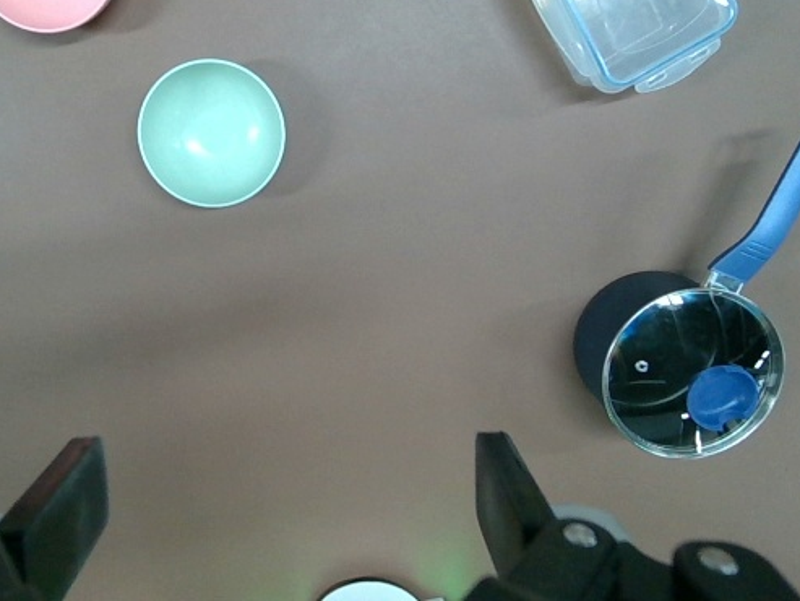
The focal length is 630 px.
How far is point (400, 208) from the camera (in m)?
0.648
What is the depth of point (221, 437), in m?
0.691
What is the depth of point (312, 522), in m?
0.712
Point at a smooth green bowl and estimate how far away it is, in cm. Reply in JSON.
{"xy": [210, 129], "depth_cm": 62.3}
